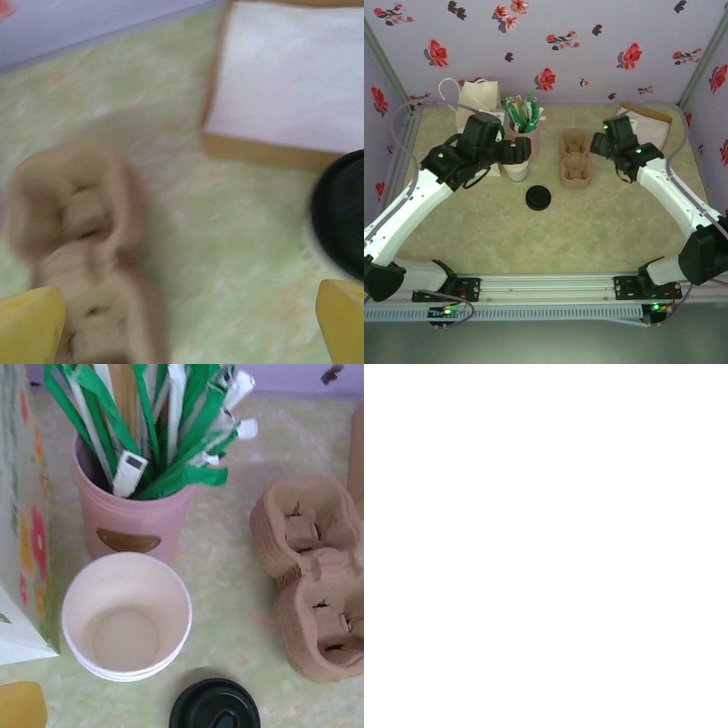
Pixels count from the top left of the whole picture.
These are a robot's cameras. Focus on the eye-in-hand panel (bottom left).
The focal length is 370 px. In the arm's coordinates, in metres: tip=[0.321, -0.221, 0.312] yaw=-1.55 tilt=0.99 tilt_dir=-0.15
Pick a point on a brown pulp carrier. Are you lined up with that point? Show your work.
Brown pulp carrier: pixel (325, 593)
Spot straight below the gripper: (141, 726)
Offset right in the picture ≈ 0.170 m
Offset up in the picture ≈ 0.126 m
Picture right, in the arm's axes = (cos(yaw), sin(yaw)) = (cos(-1.55), sin(-1.55)) = (0.021, -1.000)
Picture up, in the arm's axes = (-sin(yaw), cos(yaw)) = (1.000, 0.021)
Move = offset right × picture right + offset up × picture up = 0.170 × (0.021, -1.000) + 0.126 × (1.000, 0.021) = (0.130, -0.167) m
Target = tip + move = (0.321, -0.221) + (0.130, -0.167) = (0.451, -0.388) m
Length of the move = √(0.130² + (-0.167)²) = 0.212 m
Lined up (within 0.02 m)? 0.212 ≥ 0.02, so no
